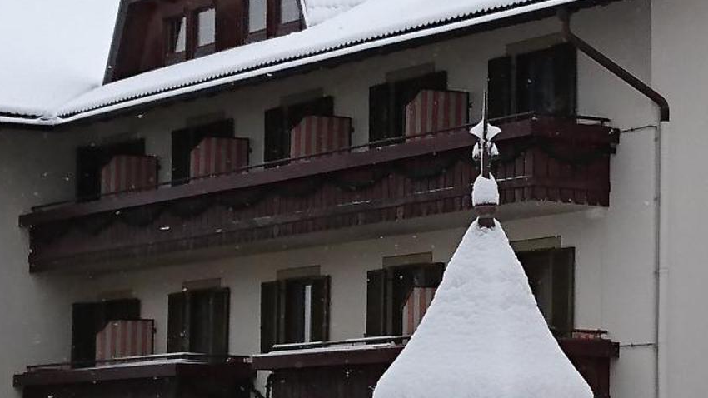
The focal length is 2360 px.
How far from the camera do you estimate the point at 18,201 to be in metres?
39.1

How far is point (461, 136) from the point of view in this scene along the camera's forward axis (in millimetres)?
27434

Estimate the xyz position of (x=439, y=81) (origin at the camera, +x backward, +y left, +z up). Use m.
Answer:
(-30.67, -1.11, 1.53)

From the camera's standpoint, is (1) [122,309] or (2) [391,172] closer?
(2) [391,172]

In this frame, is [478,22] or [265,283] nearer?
[478,22]

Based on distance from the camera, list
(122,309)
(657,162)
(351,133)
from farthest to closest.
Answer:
(122,309), (351,133), (657,162)

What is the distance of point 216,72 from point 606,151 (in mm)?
8253

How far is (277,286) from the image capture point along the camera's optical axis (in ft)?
112

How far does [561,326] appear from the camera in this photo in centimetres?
2781

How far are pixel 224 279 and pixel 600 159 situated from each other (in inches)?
381

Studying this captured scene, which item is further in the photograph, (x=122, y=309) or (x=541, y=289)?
(x=122, y=309)

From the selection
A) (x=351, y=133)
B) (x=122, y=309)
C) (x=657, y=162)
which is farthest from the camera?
(x=122, y=309)

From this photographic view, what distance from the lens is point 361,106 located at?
32.4 m

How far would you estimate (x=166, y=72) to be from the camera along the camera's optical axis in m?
37.4

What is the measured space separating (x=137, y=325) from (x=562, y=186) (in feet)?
36.5

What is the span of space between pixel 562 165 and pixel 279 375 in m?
5.77

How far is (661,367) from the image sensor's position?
1038 inches

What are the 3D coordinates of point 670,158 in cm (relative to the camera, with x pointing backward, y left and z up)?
(-2669, -361, 46)

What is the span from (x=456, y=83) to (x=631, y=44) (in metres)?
3.86

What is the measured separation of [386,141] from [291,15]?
23.0ft

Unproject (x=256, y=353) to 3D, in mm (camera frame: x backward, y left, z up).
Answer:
(-34345, 1411, -2237)

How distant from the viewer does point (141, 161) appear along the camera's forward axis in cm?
3695

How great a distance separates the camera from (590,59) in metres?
27.7
